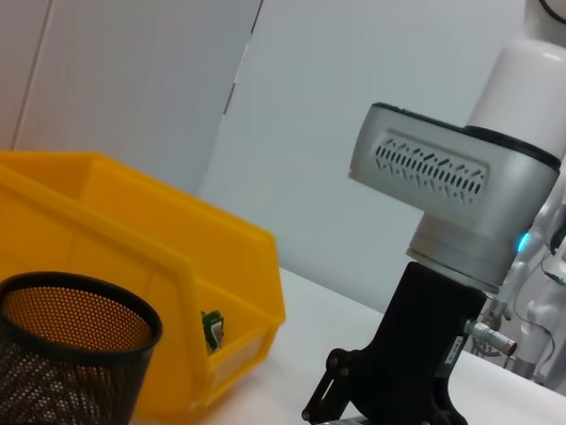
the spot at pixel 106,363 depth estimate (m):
0.29
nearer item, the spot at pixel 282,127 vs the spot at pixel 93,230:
spot at pixel 93,230
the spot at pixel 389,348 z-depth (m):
0.37
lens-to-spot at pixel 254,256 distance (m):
0.52
